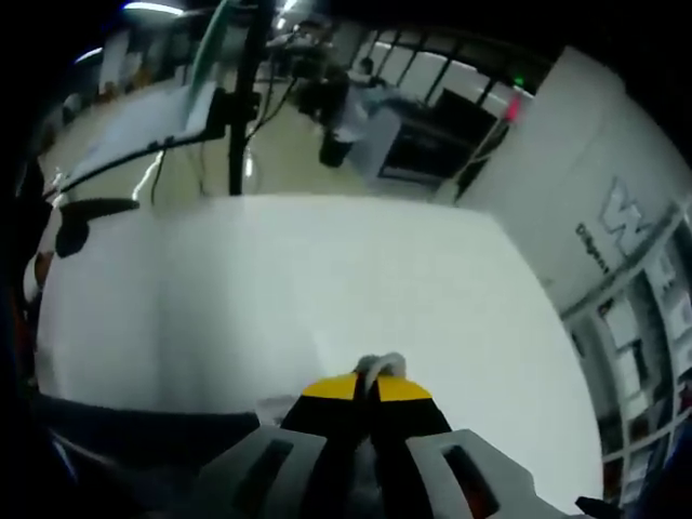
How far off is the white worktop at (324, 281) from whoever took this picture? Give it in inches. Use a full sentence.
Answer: From the lens, the white worktop at (324, 281) is about 11.5 in away.
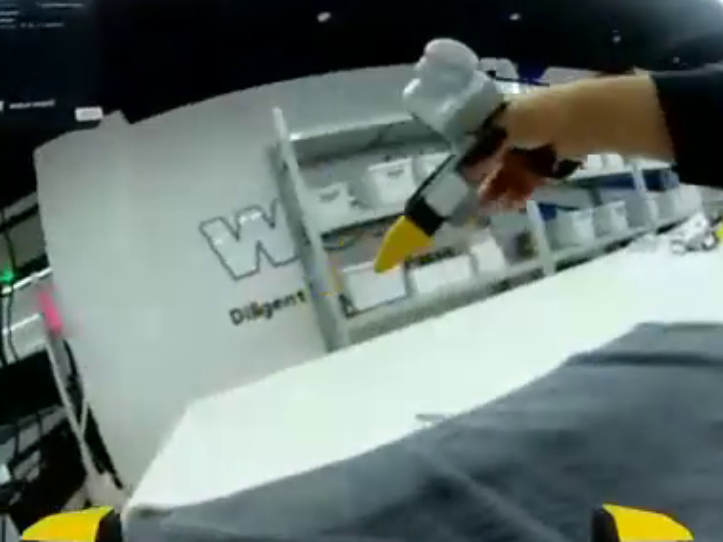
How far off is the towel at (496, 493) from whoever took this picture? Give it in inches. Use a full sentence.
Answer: From the lens, the towel at (496, 493) is about 9.8 in away.
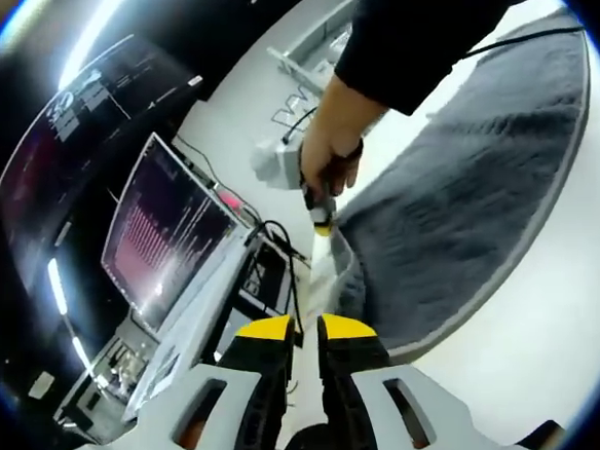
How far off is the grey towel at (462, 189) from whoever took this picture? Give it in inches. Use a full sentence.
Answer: From the lens, the grey towel at (462, 189) is about 6.7 in away.
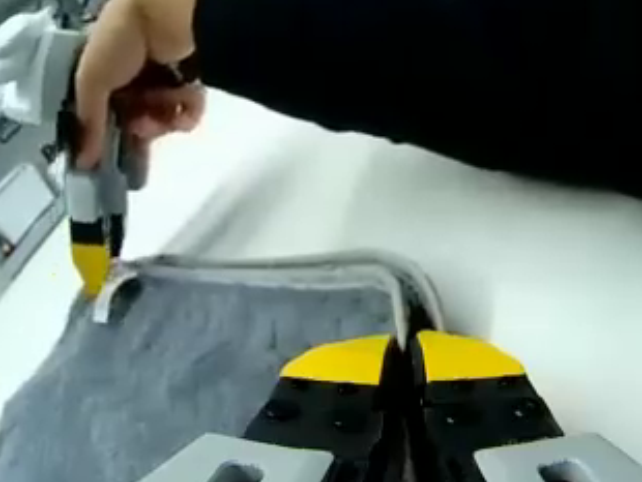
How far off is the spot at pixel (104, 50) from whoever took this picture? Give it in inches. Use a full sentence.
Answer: From the lens, the spot at pixel (104, 50) is about 8.0 in away.
